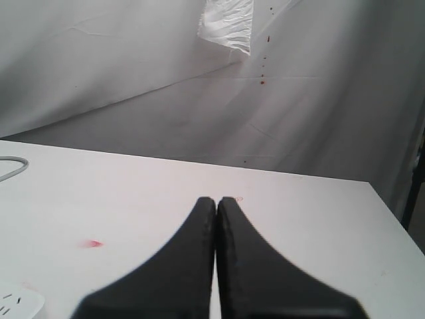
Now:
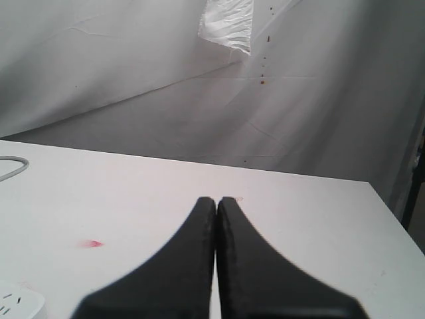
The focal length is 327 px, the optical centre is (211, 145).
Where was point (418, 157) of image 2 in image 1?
[418, 157]
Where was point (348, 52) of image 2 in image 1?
[348, 52]
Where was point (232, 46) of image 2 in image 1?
[232, 46]
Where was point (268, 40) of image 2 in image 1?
[268, 40]
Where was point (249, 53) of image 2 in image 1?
[249, 53]
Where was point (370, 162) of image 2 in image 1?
[370, 162]
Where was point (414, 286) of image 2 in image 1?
[414, 286]
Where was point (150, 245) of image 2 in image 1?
[150, 245]
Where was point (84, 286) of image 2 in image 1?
[84, 286]
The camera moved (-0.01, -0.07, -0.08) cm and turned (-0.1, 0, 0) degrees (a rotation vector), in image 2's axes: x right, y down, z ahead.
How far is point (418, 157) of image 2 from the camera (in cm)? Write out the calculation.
Match in image 1: (418, 157)
Lens distortion: small
With the camera's turn undone = (418, 157) rotated by (0.1, 0, 0) degrees = (418, 156)
Disparity in y = 156 - 157 = -1 px, too small to triangulate
Estimated depth ≈ 92.3 cm
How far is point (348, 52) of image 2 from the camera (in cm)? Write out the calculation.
Match in image 1: (348, 52)
Lens distortion: small
With the camera's turn undone = (348, 52) rotated by (0.1, 0, 0) degrees = (348, 51)
Disparity in y = 51 - 52 = -1 px, too small to triangulate
Estimated depth ≈ 84.3 cm
